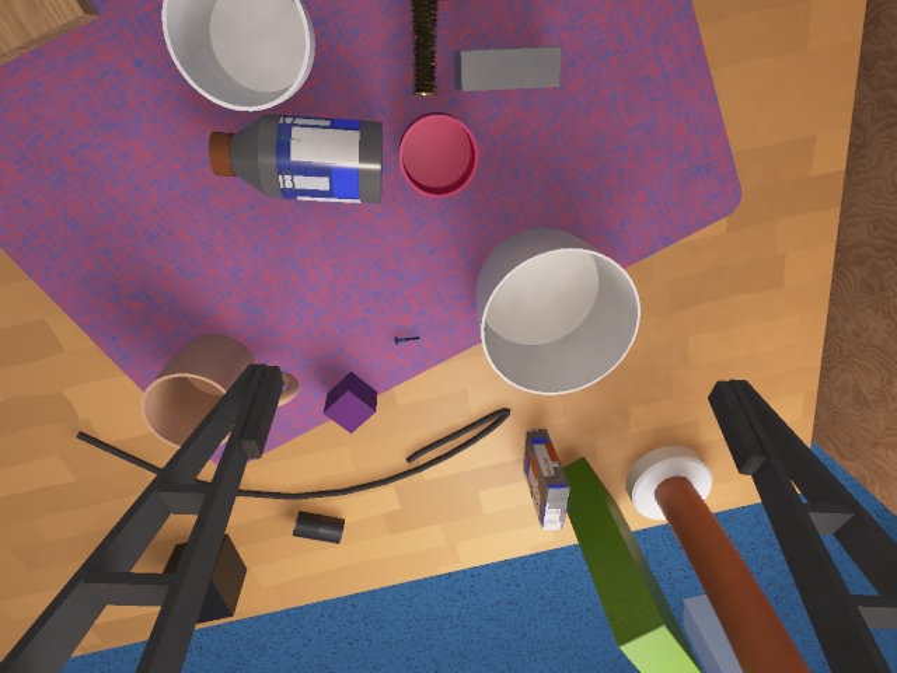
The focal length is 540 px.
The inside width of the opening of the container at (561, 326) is 12 cm.
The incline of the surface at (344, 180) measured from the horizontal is 17 degrees.
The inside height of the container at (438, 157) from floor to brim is 3 cm.
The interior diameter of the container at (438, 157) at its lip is 5 cm.
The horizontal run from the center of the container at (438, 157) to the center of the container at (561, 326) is 15 cm.
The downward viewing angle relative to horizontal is 63 degrees.
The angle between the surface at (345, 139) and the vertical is 51 degrees.
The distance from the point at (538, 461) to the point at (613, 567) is 11 cm.
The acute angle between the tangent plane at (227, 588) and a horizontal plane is 90 degrees.
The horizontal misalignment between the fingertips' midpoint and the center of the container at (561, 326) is 16 cm.
